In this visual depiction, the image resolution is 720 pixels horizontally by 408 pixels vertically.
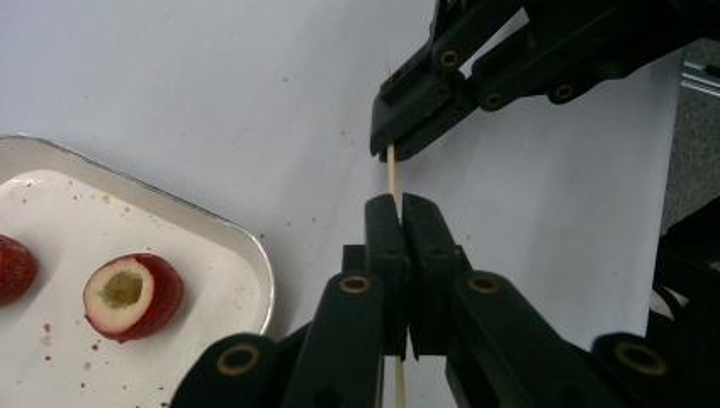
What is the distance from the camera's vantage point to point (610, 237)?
159mm

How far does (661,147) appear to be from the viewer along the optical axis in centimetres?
17.4

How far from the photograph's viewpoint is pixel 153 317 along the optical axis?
0.128 metres

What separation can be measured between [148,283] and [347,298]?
97 millimetres

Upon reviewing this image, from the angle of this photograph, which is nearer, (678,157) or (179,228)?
(179,228)

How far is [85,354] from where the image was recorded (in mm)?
138

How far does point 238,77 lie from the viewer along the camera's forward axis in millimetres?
188

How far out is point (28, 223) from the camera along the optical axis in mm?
157

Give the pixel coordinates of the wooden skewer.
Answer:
[391,174]

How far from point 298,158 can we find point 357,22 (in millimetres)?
88

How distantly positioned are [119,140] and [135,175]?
0.022 metres

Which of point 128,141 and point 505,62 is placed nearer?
point 505,62

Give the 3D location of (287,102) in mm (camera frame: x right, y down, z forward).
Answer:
(-36, -50, 183)

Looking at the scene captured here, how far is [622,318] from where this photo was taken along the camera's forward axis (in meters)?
0.147

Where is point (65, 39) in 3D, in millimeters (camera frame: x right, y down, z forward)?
(-159, -88, 196)

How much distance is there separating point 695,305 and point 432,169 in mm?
249

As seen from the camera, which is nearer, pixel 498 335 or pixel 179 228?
pixel 498 335

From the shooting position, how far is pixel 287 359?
2.41 inches
